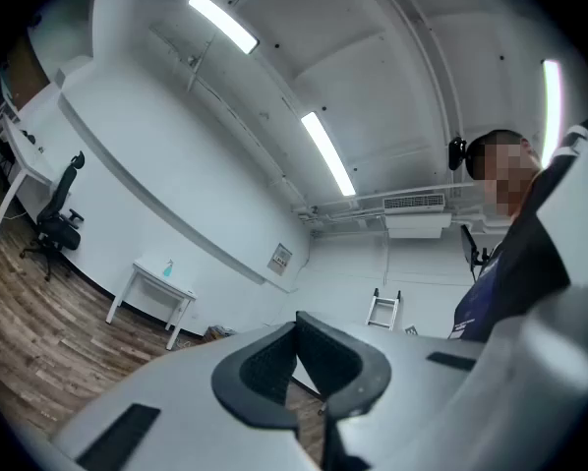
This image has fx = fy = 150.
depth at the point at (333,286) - 259.8 cm
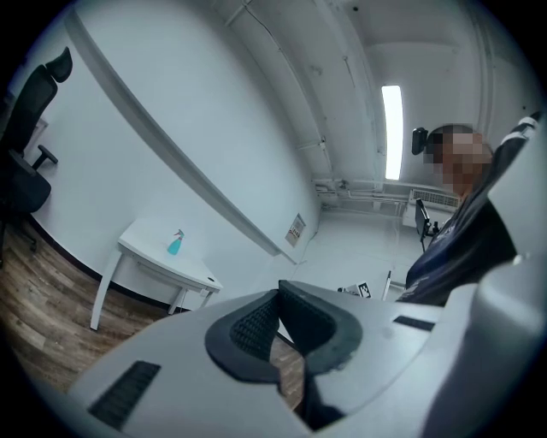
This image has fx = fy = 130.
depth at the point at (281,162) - 180.5 cm
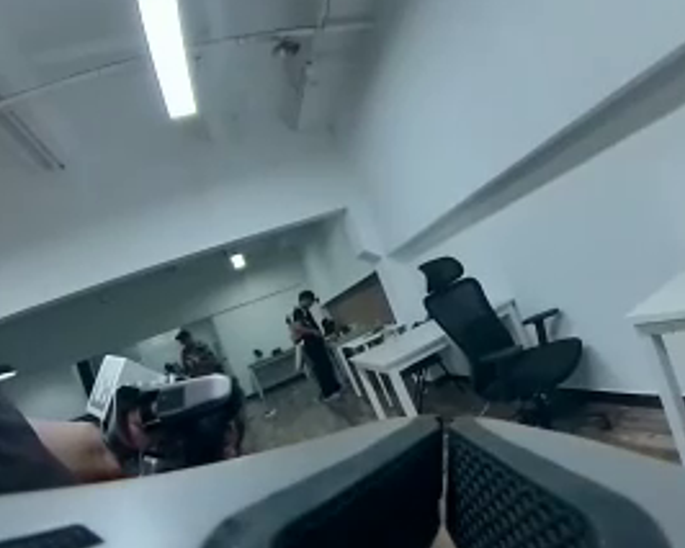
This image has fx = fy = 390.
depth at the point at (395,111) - 265.2 cm
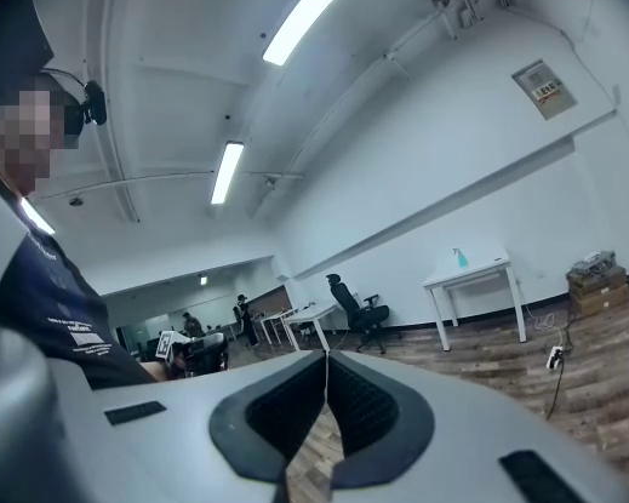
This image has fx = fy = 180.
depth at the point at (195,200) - 319.6 cm
